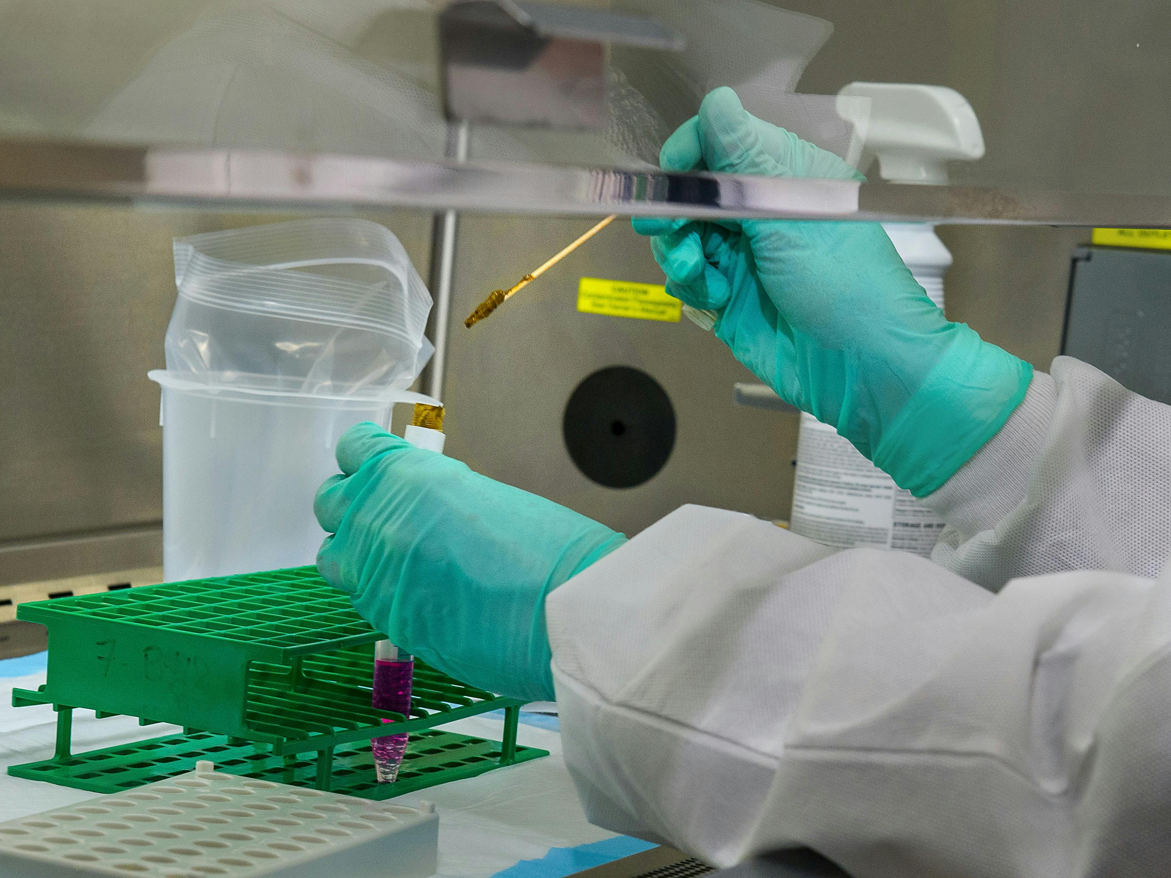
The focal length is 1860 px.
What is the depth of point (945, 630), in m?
0.70
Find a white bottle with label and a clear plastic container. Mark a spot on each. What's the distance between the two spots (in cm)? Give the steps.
White bottle with label: at (821, 451), depth ≈ 108.8 cm
Clear plastic container: at (275, 381), depth ≈ 102.1 cm
Offset across the image ≈ 31.0 cm
Depth offset = 108.8 - 102.1 = 6.7 cm
Distance = √(offset across the image² + depth offset²) = √(31.0² + 6.7²) = 31.7 cm
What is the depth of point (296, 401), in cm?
99.7
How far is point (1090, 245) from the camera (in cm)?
114.5
